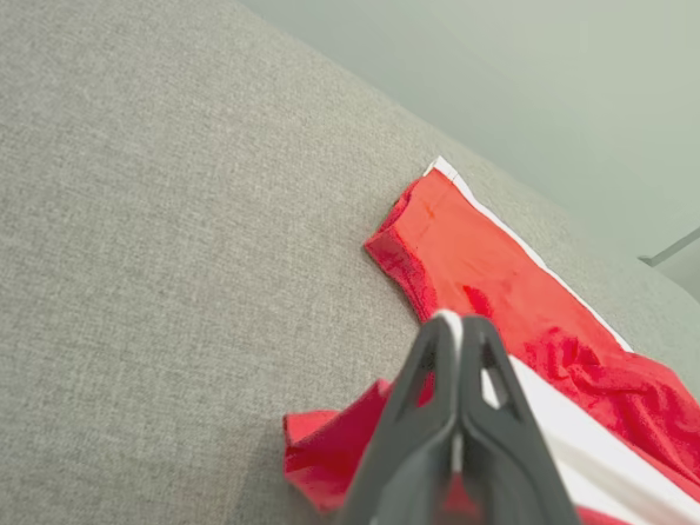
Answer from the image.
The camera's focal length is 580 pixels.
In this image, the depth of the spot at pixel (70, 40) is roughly 10 in.
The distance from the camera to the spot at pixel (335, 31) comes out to 27 in.
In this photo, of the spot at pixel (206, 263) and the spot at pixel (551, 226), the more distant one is the spot at pixel (551, 226).
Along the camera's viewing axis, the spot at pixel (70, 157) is 9 in out.
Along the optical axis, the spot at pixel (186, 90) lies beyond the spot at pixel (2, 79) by 2 in.
